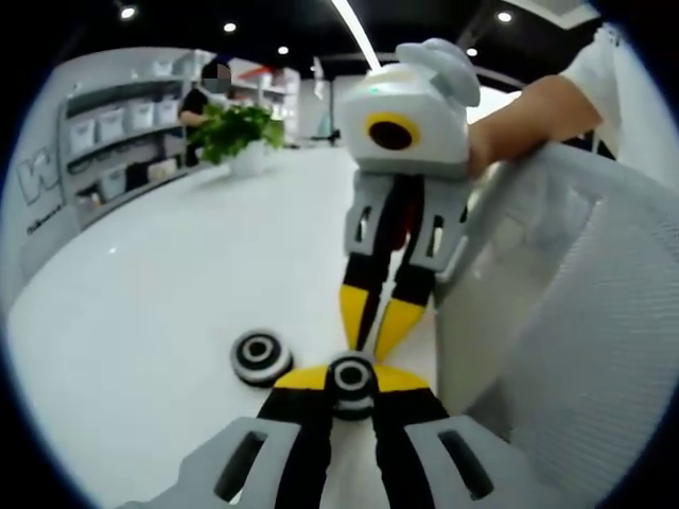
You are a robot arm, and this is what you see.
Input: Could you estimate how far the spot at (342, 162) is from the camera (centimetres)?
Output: 92.6 centimetres.
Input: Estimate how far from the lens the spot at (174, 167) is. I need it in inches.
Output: 69.9 inches.
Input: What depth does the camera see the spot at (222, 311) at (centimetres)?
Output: 18.4 centimetres.
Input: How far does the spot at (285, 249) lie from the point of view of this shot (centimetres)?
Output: 28.1 centimetres.
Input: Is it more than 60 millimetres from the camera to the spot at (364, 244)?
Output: Yes.
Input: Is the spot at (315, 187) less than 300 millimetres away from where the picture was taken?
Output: No.
